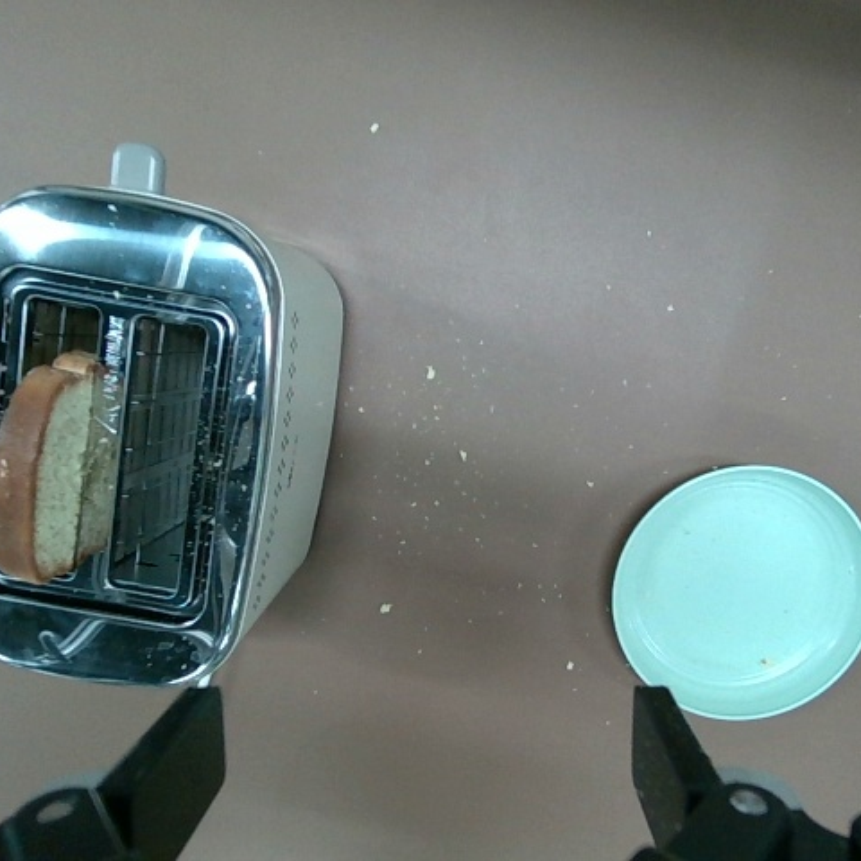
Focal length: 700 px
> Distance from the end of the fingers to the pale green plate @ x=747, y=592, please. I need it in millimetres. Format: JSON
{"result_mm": 432}
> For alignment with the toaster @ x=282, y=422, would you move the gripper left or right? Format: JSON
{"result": "left"}
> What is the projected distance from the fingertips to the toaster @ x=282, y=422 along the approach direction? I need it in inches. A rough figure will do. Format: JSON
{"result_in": 8}
